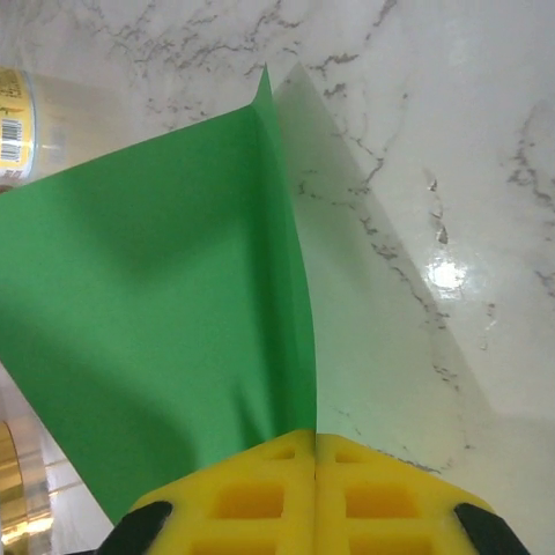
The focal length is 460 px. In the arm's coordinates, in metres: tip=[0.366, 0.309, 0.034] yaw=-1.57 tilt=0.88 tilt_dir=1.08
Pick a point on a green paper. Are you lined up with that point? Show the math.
Green paper: at (132, 283)
Going straight down, the gripper lands at: (375, 433)
Gap right in the image ≈ -0.031 m
Gap up in the image ≈ 0.035 m
Image right, in the arm's axes = (cos(yaw), sin(yaw)) = (cos(-1.57), sin(-1.57)) = (0.001, -1.000)
Image up, in the arm's axes = (-sin(yaw), cos(yaw)) = (1.000, 0.001)
Move = gap right · image right + gap up · image up = -0.031 · (0.001, -1.000) + 0.035 · (1.000, 0.001) = (0.035, 0.031) m
Goal = tip + move = (0.366, 0.309) + (0.035, 0.031) = (0.401, 0.340) m
Length of the move = √(0.035² + 0.031²) = 0.047 m
Lined up (within 0.02 m)? 0.047 ≥ 0.02, so no
